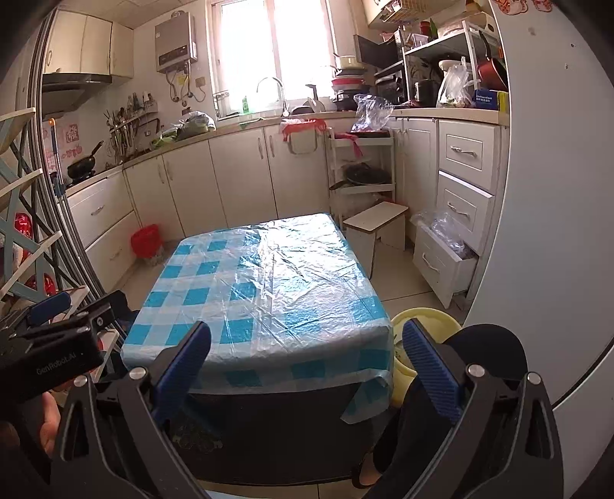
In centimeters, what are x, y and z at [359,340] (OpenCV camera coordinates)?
(7.8, 12.3, 33.0)

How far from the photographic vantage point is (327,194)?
1.547 m

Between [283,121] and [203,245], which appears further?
[283,121]

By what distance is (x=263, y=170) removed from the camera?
1436mm

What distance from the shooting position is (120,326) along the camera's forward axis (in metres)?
0.808

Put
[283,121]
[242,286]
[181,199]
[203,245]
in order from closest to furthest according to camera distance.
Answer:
[242,286] < [203,245] < [283,121] < [181,199]

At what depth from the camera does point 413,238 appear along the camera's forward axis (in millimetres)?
1179

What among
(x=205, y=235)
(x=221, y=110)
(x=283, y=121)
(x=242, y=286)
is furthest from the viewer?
(x=221, y=110)

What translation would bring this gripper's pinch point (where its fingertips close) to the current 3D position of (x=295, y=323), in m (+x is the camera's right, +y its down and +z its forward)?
(-0.020, 0.071, 0.244)

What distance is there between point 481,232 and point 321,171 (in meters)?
1.071

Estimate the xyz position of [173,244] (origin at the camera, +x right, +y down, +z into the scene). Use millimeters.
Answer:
(-1048, -101, 1643)

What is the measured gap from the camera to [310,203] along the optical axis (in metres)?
1.576

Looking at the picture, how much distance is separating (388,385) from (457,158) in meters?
0.785

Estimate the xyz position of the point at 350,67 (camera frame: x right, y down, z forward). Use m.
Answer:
(0.326, -1.408, 1.314)

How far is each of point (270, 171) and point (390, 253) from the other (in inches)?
35.34

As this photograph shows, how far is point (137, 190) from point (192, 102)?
2.928ft

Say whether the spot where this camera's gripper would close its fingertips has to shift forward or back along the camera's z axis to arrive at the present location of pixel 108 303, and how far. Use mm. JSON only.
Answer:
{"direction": "back", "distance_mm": 19}

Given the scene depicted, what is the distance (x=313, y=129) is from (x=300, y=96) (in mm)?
778

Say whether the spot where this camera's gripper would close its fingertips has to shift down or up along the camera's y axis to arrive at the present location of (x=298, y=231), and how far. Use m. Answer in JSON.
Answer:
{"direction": "up", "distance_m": 0.109}

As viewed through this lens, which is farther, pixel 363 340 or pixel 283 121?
pixel 283 121

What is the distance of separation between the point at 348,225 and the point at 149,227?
1.439 metres

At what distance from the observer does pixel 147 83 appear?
1316 millimetres

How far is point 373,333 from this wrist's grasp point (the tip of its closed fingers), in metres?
0.239

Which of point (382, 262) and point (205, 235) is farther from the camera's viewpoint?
point (382, 262)

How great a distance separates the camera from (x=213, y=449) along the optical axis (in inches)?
19.35

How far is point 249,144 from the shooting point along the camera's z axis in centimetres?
133.7

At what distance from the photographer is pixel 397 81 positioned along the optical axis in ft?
3.692
